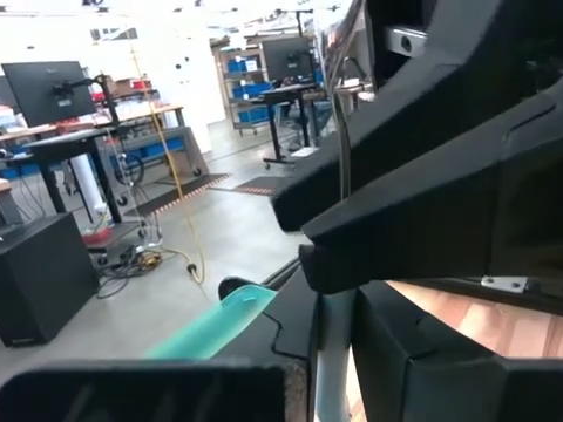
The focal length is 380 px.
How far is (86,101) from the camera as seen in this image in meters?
3.070

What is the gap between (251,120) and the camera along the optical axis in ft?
19.122

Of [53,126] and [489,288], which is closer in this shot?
[489,288]

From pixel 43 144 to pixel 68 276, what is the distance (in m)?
1.055

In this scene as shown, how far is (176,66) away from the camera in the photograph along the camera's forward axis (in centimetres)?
528.5

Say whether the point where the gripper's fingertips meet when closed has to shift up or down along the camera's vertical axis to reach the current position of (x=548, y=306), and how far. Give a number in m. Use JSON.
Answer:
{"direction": "down", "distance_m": 0.096}

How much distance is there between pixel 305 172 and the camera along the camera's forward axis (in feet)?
0.277

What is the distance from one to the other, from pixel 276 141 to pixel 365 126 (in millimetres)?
4680

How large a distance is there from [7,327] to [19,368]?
0.882ft

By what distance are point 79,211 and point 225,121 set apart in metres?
2.841

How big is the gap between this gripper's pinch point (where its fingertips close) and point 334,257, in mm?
40

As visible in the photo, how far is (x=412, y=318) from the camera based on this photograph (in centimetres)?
7.1

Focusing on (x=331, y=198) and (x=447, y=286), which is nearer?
(x=331, y=198)

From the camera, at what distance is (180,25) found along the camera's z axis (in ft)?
17.188

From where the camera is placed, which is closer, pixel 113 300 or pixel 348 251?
pixel 348 251

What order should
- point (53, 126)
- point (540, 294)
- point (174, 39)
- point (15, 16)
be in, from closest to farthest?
point (540, 294) < point (53, 126) < point (15, 16) < point (174, 39)

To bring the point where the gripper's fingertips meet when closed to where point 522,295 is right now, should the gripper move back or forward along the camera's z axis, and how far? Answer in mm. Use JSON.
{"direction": "forward", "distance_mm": 347}

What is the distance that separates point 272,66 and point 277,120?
0.869 m

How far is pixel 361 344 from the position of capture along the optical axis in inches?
3.45

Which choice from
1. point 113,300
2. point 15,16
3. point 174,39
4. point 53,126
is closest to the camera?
point 113,300

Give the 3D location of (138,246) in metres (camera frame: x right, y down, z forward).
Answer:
(-1.156, 0.292, 3.139)

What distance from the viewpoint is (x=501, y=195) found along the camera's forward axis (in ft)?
0.205

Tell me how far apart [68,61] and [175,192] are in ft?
5.991

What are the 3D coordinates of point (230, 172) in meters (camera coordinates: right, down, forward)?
(-0.652, -0.492, 4.958)

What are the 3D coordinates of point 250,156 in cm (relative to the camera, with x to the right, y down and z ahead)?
(-44.1, -78.7, 553.6)

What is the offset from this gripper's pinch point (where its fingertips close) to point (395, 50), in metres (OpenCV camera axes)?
(0.031, -0.084, 0.040)

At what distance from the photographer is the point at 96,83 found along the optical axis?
326.6 centimetres
